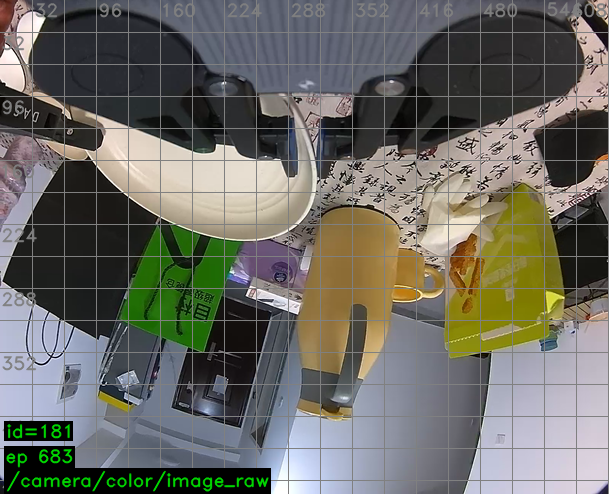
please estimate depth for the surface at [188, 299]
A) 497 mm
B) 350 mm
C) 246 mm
A)
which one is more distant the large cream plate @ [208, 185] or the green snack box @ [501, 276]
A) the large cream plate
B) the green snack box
B)
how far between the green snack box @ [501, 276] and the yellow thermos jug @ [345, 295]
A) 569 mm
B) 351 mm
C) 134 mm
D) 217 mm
D)
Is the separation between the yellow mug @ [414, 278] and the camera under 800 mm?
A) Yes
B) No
A)
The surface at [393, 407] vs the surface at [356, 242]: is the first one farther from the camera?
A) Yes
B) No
A)
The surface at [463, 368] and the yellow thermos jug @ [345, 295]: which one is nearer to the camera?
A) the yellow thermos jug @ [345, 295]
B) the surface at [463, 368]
A)
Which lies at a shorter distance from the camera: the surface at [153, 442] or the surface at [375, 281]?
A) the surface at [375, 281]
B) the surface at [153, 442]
A)
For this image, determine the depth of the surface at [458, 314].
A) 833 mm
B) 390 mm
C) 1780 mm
B)
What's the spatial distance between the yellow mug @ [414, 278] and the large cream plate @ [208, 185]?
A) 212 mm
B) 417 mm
B)
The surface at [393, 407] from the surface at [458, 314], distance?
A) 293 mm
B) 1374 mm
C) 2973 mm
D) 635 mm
C)
